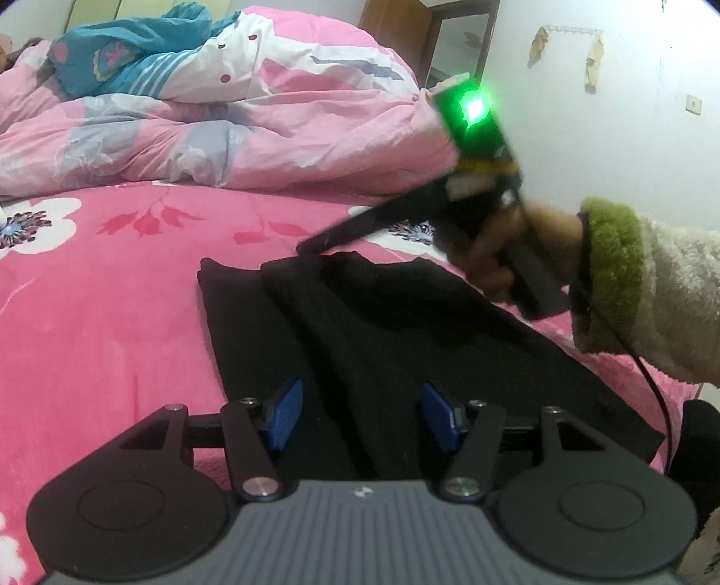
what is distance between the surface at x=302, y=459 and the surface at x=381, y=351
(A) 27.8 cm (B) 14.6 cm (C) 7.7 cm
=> (C) 7.7 cm
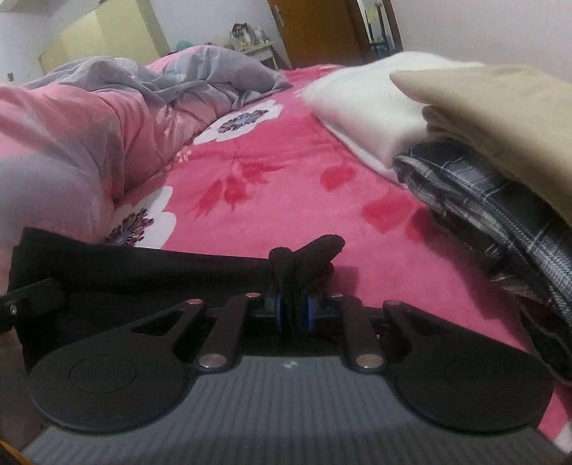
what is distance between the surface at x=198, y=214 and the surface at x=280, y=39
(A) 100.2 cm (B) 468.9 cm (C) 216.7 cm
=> (C) 216.7 cm
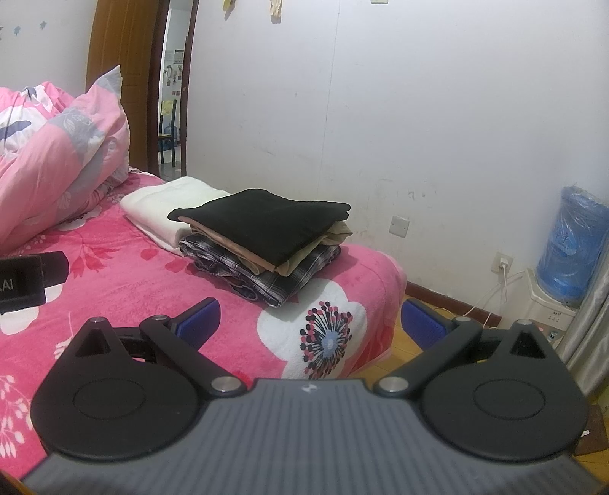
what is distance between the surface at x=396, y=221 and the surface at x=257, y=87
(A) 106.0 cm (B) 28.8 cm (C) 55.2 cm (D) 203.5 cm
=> (A) 106.0 cm
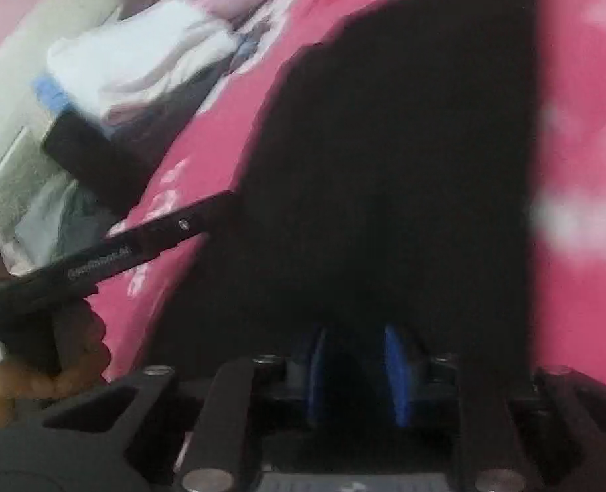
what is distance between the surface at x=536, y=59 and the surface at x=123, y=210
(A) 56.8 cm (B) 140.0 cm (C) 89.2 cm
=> (A) 56.8 cm
